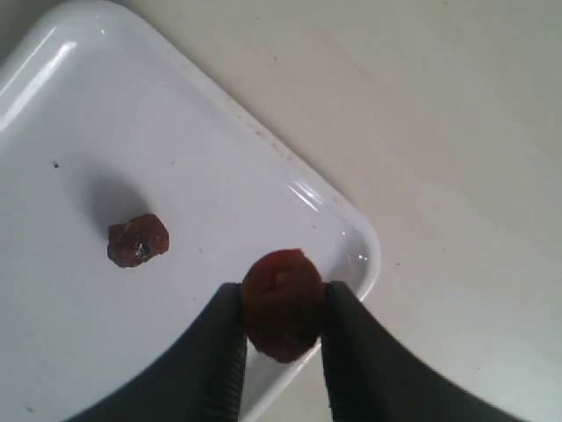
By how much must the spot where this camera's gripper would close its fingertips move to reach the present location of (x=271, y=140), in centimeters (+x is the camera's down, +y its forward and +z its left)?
(-5.9, 8.6, 0.5)

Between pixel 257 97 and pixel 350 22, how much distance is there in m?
0.056

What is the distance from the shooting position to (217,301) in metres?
0.102

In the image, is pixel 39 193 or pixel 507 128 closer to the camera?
pixel 39 193

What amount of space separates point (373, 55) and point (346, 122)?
3.4 cm

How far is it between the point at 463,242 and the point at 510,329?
0.061 meters

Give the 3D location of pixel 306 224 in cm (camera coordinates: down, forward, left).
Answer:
(1.6, 22.0, -1.4)

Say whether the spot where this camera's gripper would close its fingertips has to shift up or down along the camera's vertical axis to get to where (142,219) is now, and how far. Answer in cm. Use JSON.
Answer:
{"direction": "up", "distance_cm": 2.2}

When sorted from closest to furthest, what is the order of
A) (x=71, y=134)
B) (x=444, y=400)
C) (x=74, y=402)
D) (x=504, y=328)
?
1. (x=444, y=400)
2. (x=71, y=134)
3. (x=74, y=402)
4. (x=504, y=328)

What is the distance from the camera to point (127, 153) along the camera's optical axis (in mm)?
204

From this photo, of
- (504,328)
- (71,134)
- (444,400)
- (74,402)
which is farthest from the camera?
(504,328)

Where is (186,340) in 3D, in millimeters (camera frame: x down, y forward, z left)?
(29, 86, 18)

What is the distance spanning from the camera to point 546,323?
0.247m

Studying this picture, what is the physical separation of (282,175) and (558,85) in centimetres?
14.9

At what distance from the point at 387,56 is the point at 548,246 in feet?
0.449

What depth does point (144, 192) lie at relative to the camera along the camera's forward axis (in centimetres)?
20.8

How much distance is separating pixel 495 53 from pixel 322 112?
91mm

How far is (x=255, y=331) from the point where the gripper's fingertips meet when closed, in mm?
14

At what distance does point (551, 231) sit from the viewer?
0.237 meters

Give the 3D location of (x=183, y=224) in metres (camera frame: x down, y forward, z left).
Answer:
(0.015, 0.213, 0.047)

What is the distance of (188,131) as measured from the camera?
206 mm

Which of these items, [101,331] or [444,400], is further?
[101,331]

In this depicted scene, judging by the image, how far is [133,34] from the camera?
0.634ft

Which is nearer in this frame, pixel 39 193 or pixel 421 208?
pixel 39 193

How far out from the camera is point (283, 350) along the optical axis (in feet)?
0.353

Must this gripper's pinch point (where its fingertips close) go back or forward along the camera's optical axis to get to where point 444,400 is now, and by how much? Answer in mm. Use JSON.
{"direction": "back", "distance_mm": 55}

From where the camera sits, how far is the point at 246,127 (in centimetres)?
20.6
